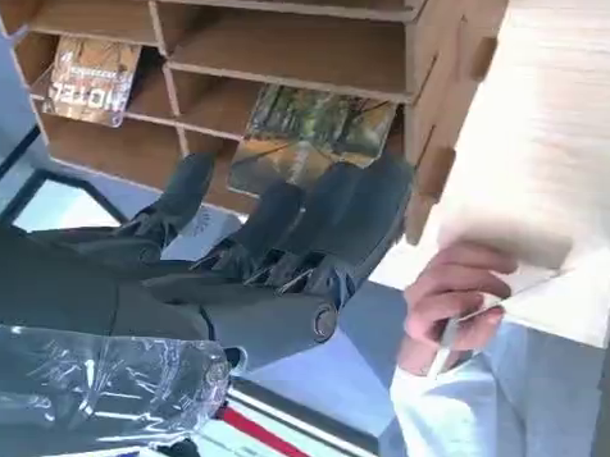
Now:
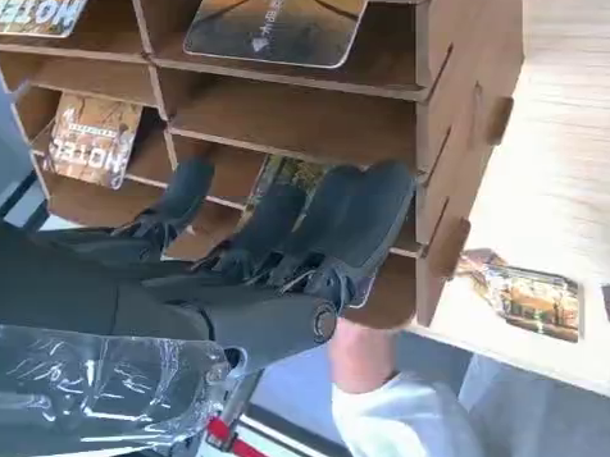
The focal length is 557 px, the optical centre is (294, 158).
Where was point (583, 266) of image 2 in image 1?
[562, 211]
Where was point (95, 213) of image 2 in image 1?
[96, 154]
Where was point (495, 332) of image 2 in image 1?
hidden
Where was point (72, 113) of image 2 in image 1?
[71, 56]
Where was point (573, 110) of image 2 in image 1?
[553, 52]
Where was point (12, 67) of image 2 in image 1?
[10, 11]
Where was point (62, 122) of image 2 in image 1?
[61, 66]
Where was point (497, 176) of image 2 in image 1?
[482, 115]
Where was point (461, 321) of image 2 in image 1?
hidden
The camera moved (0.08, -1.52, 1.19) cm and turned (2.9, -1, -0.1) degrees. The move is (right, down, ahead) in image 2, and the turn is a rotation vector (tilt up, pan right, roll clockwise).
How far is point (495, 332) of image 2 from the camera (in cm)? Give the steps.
Same point in image 1: hidden, so can't triangulate
Depth by eye ~ 48.3 cm
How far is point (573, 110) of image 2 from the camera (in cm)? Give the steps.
Same point in image 1: (553, 52)
Lens distortion: small
With the camera's turn undone = (553, 52) rotated by (-2.9, 1, 0.1) degrees = (563, 81)
Disparity in y = 81 - 110 = -29 px
Pixels from centre = 81 - 158 = -77 px
Depth = (focal length * move down - pixels from centre * move ahead) / disparity = (557 * (-1.52) - (-77) * 1.19) / (-29) = (-846.64 - (-91.63)) / (-29) = -755.01 / (-29) = 26.0 cm
